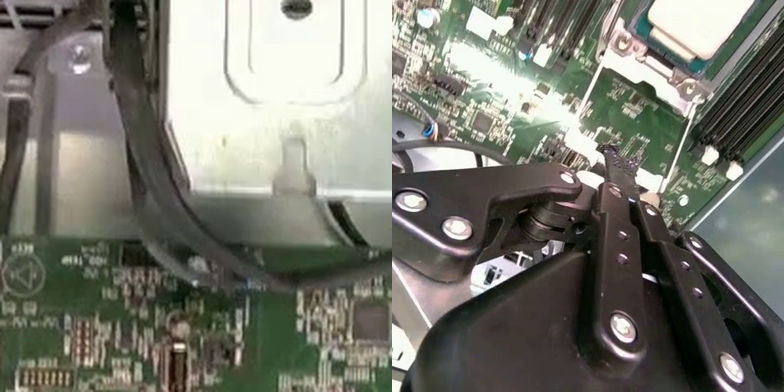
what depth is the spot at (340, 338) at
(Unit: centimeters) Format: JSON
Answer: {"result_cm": 22.6}
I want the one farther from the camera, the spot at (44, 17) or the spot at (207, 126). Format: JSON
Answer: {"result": "spot at (44, 17)"}
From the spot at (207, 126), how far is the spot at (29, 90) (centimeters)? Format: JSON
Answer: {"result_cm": 10.6}
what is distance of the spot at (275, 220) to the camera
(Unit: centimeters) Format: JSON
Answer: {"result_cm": 24.0}
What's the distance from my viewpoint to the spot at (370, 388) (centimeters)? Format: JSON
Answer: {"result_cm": 22.6}
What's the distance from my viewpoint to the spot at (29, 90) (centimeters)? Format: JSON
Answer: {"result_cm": 23.0}
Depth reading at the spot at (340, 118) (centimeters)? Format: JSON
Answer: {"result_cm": 14.5}
